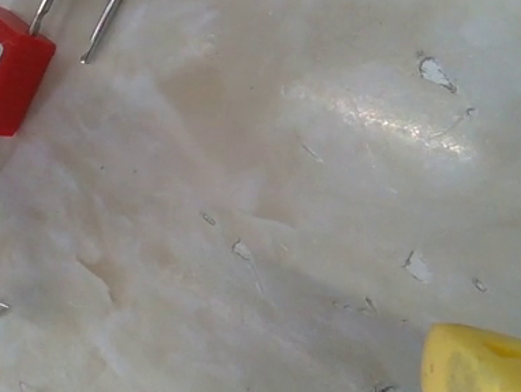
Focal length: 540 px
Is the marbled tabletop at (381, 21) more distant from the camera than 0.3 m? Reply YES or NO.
NO.
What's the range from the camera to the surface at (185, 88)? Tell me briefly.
Roughly 0.186 m.
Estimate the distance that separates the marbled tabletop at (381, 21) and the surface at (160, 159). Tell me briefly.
Around 0.088 m, point to point.
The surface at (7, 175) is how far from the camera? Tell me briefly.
0.226 m, roughly.
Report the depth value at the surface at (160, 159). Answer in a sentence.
It's about 0.192 m away.
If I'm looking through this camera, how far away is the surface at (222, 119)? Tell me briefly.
Roughly 0.181 m from the viewpoint.
